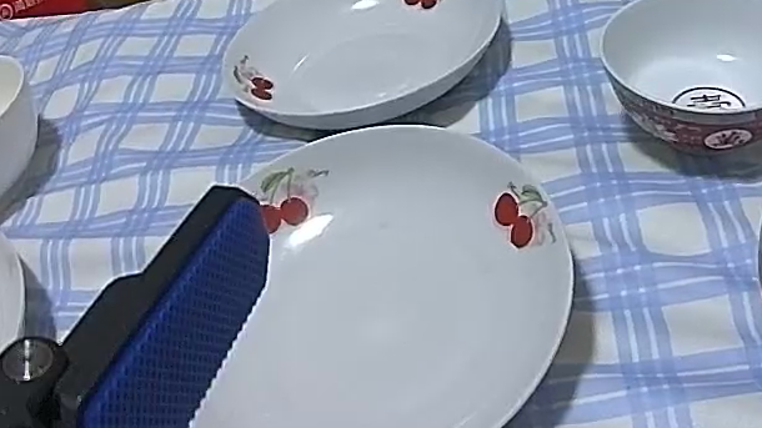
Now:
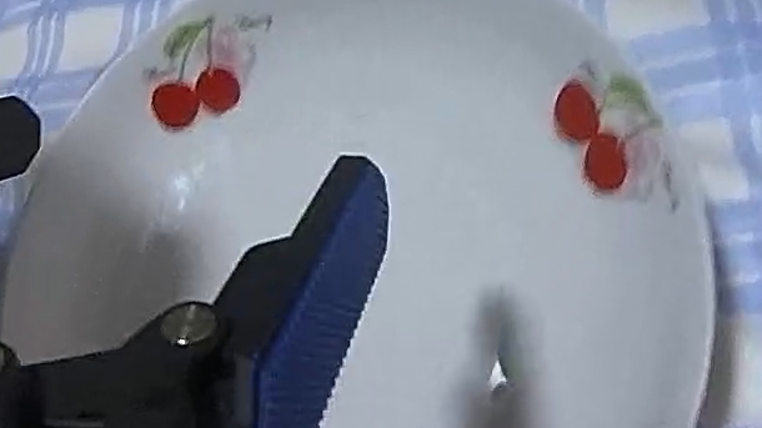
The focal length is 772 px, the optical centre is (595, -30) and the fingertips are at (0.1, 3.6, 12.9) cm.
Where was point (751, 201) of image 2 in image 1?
[601, 256]
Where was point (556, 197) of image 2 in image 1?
[497, 253]
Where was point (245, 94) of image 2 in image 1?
[311, 212]
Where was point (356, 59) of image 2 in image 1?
[380, 191]
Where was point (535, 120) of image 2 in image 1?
[484, 215]
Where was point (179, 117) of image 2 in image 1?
[272, 225]
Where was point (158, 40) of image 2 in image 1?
[257, 179]
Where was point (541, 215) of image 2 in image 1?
[489, 263]
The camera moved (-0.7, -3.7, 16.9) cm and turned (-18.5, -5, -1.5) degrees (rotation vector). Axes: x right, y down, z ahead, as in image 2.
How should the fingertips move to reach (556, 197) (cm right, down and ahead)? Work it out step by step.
Match in image 1: (497, 253)
Lens distortion: too large to triangulate
Depth by eye ≈ 17.4 cm
Right of the camera ≈ -0.9 cm
Down from the camera ≈ 5.3 cm
Offset = (right, down, depth) − fingertips = (-0.9, 5.3, 17.4) − (0.1, 3.6, 12.9) = (-1.0, 1.7, 4.5) cm
Between the fingers? no
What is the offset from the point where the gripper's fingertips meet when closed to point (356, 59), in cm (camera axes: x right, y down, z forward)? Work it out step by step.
Match in image 1: (380, 191)
Lens distortion: too large to triangulate
Depth by eye ≈ 20.6 cm
Right of the camera ≈ -6.6 cm
Down from the camera ≈ 2.5 cm
Offset = (right, down, depth) − fingertips = (-6.6, 2.5, 20.6) − (0.1, 3.6, 12.9) = (-6.7, -1.1, 7.7) cm
Between the fingers? no
